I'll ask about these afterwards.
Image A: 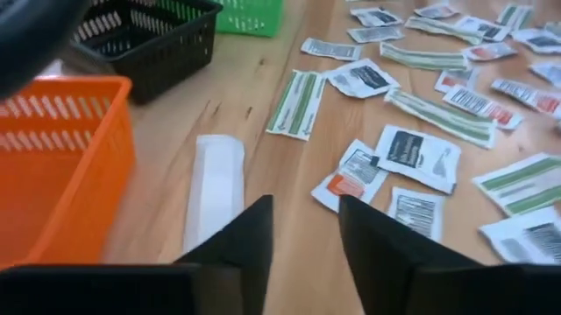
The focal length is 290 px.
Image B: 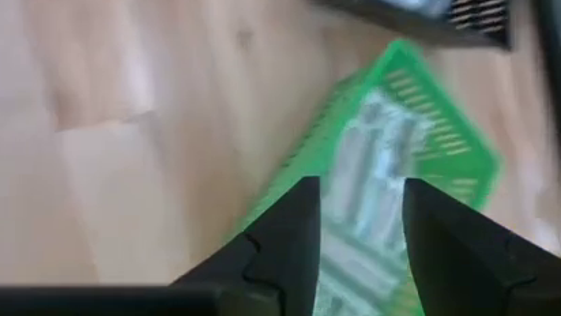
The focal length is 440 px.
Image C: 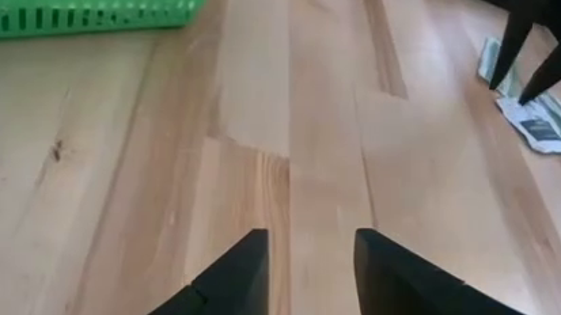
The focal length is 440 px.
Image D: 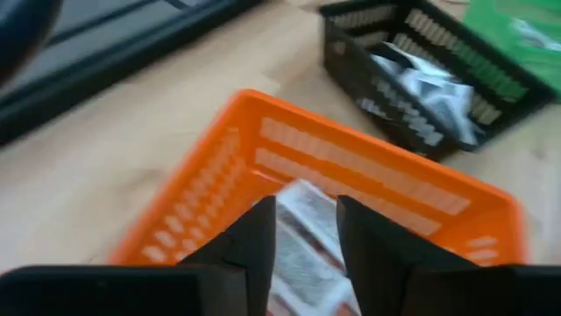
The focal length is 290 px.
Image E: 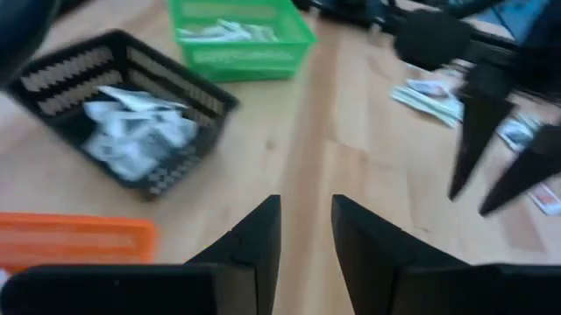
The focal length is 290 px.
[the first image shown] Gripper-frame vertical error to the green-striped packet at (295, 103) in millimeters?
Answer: 18 mm up
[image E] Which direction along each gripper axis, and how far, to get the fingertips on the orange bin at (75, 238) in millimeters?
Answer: 128 mm left, 41 mm down, 38 mm forward
